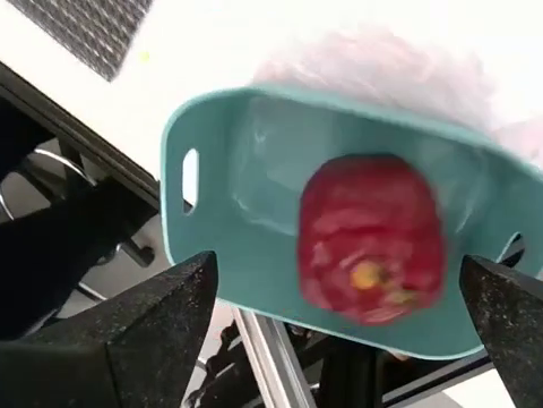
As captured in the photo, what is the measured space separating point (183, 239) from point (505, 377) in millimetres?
157

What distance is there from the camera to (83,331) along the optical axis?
2.46 inches

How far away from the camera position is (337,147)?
0.199 metres

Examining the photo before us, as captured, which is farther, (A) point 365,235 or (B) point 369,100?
(B) point 369,100

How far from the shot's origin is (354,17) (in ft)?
0.531

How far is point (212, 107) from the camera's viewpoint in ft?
0.580

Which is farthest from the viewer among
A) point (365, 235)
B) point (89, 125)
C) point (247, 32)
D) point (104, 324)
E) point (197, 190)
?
point (89, 125)

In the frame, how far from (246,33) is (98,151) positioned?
13.8cm

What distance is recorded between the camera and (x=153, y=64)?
0.207m

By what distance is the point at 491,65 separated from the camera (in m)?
0.154

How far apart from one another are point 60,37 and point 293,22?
137 millimetres

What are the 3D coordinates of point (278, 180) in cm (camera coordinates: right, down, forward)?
(0.5, -1.4, 22.2)

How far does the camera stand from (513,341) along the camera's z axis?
7.8 cm

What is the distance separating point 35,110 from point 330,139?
19.7 centimetres

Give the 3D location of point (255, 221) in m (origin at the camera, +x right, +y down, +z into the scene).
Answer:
(-0.010, 0.011, 0.235)

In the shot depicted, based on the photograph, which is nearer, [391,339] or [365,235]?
[365,235]

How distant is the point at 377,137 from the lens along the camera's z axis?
0.617ft

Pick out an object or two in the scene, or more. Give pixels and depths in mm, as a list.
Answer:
- teal square container (247, 170): 224 mm
- red apple (371, 249): 151 mm
